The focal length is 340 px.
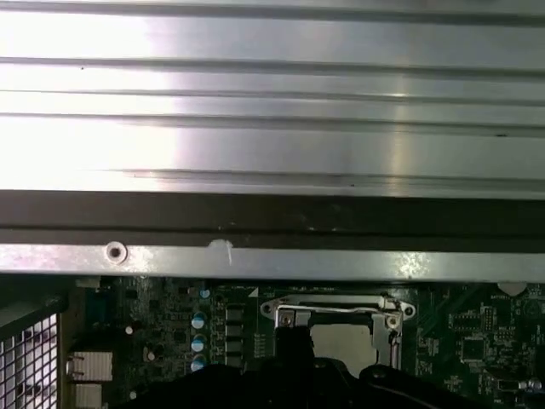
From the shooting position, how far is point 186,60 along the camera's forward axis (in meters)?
0.24

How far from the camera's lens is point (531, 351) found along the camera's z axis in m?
0.23

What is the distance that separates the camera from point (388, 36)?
24.2cm

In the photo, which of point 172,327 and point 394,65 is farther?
point 394,65

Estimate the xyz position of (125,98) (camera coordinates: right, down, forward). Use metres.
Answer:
(-0.105, -0.079, 0.243)

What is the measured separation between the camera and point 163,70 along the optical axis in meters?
0.24

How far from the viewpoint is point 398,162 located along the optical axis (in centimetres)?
25.0

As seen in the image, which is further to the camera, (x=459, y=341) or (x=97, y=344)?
(x=459, y=341)

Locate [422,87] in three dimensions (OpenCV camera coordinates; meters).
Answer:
(0.111, -0.088, 0.244)

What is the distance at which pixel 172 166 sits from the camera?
247 mm

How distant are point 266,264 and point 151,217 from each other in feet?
0.09

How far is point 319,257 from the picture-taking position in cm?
7.3

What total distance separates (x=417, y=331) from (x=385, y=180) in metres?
0.11

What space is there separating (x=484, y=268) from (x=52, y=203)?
95 mm

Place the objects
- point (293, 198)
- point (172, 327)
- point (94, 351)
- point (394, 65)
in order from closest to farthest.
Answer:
point (293, 198), point (94, 351), point (172, 327), point (394, 65)

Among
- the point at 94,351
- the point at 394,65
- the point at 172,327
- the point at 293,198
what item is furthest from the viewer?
the point at 394,65

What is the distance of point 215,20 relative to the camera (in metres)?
0.24

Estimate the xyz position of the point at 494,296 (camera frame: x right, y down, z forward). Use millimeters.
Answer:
(150, 59, 225)

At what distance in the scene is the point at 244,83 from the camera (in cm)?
24.4

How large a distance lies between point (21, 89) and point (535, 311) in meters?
0.39

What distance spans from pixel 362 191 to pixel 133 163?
17.0 cm

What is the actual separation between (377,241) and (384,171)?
7.49 inches

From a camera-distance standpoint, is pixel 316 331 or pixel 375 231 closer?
pixel 375 231
